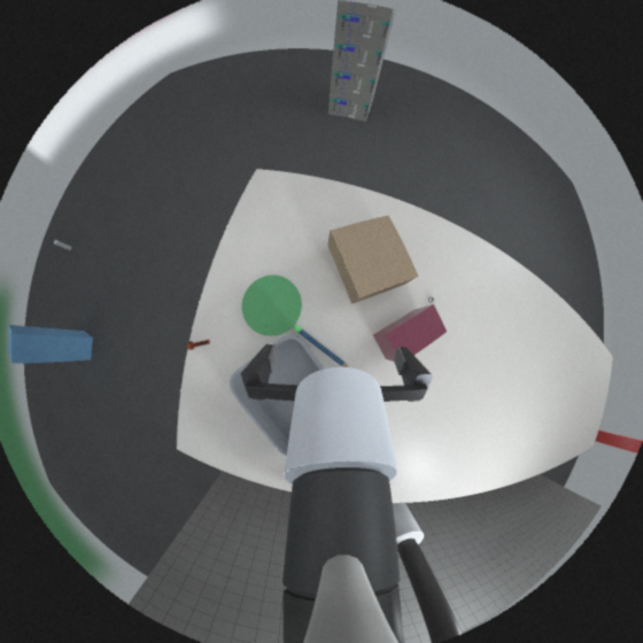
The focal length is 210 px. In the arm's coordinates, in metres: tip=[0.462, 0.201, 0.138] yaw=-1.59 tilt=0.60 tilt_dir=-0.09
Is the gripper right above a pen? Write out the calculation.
Pen: at (319, 346)
Spot straight below the gripper: (327, 347)
Gap right in the image ≈ -0.012 m
Gap up in the image ≈ 0.001 m
Image right, in the arm's axes = (cos(yaw), sin(yaw)) = (cos(-1.59), sin(-1.59)) = (-0.019, -1.000)
Image up, in the arm's axes = (-sin(yaw), cos(yaw)) = (1.000, -0.019)
Move = gap right * image right + gap up * image up = -0.012 * (-0.019, -1.000) + 0.001 * (1.000, -0.019) = (0.001, 0.012) m
Goal = tip + move = (0.462, 0.201) + (0.001, 0.012) = (0.463, 0.213) m
Length of the move = sqrt(0.001^2 + 0.012^2) = 0.012 m
Lined up (within 0.02 m)? 0.012 < 0.02, so yes
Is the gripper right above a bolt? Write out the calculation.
Bolt: at (196, 343)
Spot straight below the gripper: (327, 347)
Gap right in the image ≈ -0.206 m
Gap up in the image ≈ -0.005 m
Image right, in the arm's axes = (cos(yaw), sin(yaw)) = (cos(-1.59), sin(-1.59)) = (-0.019, -1.000)
Image up, in the arm's axes = (-sin(yaw), cos(yaw)) = (1.000, -0.019)
Move = gap right * image right + gap up * image up = -0.206 * (-0.019, -1.000) + (-0.005) * (1.000, -0.019) = (-0.001, 0.206) m
Goal = tip + move = (0.462, 0.201) + (-0.001, 0.206) = (0.461, 0.407) m
Length of the move = sqrt((-0.001)^2 + 0.206^2) = 0.206 m
Lined up (within 0.02 m)? 0.206 >= 0.02, so no
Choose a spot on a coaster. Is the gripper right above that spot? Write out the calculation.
Coaster: at (271, 305)
Spot straight below the gripper: (327, 347)
Gap right in the image ≈ -0.085 m
Gap up in the image ≈ 0.058 m
Image right, in the arm's axes = (cos(yaw), sin(yaw)) = (cos(-1.59), sin(-1.59)) = (-0.019, -1.000)
Image up, in the arm's axes = (-sin(yaw), cos(yaw)) = (1.000, -0.019)
Move = gap right * image right + gap up * image up = -0.085 * (-0.019, -1.000) + 0.058 * (1.000, -0.019) = (0.060, 0.084) m
Goal = tip + move = (0.462, 0.201) + (0.060, 0.084) = (0.522, 0.285) m
Length of the move = sqrt(0.060^2 + 0.084^2) = 0.103 m
Lined up (within 0.02 m)? 0.103 >= 0.02, so no
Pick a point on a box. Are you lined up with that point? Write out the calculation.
Box: at (370, 257)
Spot straight below the gripper: (327, 347)
Gap right in the image ≈ 0.051 m
Gap up in the image ≈ 0.120 m
Image right, in the arm's axes = (cos(yaw), sin(yaw)) = (cos(-1.59), sin(-1.59)) = (-0.019, -1.000)
Image up, in the arm's axes = (-sin(yaw), cos(yaw)) = (1.000, -0.019)
Move = gap right * image right + gap up * image up = 0.051 * (-0.019, -1.000) + 0.120 * (1.000, -0.019) = (0.119, -0.053) m
Goal = tip + move = (0.462, 0.201) + (0.119, -0.053) = (0.581, 0.148) m
Length of the move = sqrt(0.119^2 + (-0.053)^2) = 0.130 m
Lined up (within 0.02 m)? 0.130 >= 0.02, so no
